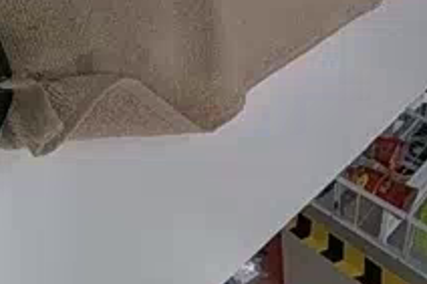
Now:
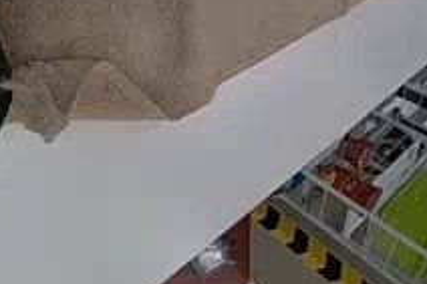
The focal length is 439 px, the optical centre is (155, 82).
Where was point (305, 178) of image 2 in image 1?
[335, 182]
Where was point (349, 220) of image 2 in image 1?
[385, 224]
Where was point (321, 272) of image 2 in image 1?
[359, 280]
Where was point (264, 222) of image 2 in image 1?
[295, 230]
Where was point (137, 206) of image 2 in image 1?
[173, 226]
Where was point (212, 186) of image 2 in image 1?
[249, 199]
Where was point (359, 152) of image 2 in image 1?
[390, 152]
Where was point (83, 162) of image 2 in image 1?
[113, 183]
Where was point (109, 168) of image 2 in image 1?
[141, 187]
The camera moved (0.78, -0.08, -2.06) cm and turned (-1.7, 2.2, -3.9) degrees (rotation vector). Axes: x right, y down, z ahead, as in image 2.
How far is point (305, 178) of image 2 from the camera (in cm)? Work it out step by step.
Match in image 1: (335, 182)
Lens distortion: small
Corrected for the turn = (335, 182) rotated by (1.7, -2.2, 3.9) degrees = (308, 178)
Parallax in x = 308 - 305 = 3 px, too small to triangulate
Estimated depth ≈ 169.8 cm
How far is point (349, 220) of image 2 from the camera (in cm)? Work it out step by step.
Match in image 1: (385, 224)
Lens distortion: small
Corrected for the turn = (385, 224) rotated by (1.7, -2.2, 3.9) degrees = (353, 222)
Parallax in x = 353 - 349 = 4 px, too small to triangulate
Estimated depth ≈ 205.2 cm
